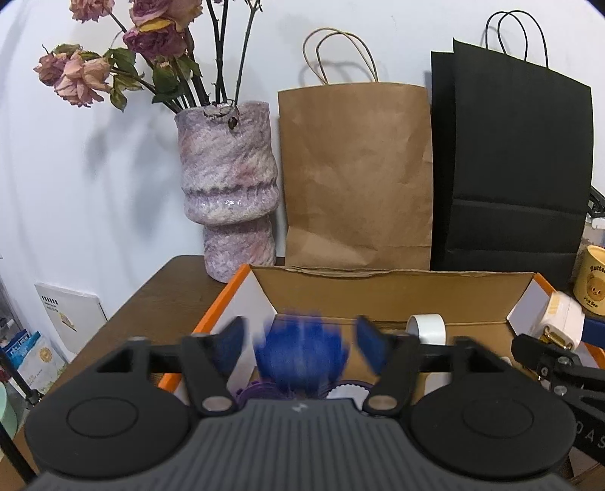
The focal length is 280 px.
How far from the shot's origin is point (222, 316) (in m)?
0.22

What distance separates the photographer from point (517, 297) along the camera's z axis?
254 millimetres

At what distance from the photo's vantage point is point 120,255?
0.56 meters

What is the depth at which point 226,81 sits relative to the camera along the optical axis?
1.224 feet

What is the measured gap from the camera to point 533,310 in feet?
0.74

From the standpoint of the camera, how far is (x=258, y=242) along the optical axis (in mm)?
385

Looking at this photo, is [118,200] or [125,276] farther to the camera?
[125,276]

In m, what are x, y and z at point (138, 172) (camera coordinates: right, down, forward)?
(-0.314, -0.154, 0.464)

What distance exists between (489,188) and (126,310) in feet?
1.65

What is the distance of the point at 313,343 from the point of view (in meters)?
0.13

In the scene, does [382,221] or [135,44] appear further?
[382,221]

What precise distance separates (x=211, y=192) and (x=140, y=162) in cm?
25.9

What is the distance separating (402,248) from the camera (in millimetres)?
364

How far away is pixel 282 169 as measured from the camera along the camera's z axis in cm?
40.1

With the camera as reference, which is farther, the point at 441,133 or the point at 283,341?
the point at 441,133

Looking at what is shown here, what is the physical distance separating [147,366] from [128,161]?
1.724 feet

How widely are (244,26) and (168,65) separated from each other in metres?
0.15

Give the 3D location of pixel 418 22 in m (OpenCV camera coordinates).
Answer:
(0.175, -0.345, 0.290)

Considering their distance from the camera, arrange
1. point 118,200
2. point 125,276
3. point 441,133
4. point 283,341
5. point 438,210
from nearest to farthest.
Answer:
point 283,341 < point 441,133 < point 438,210 < point 118,200 < point 125,276

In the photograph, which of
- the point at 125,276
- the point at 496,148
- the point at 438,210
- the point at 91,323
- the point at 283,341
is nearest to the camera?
the point at 283,341

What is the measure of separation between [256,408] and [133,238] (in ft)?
1.94

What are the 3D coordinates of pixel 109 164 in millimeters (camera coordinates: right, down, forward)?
(-397, -180, 464)

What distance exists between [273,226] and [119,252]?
39.9cm
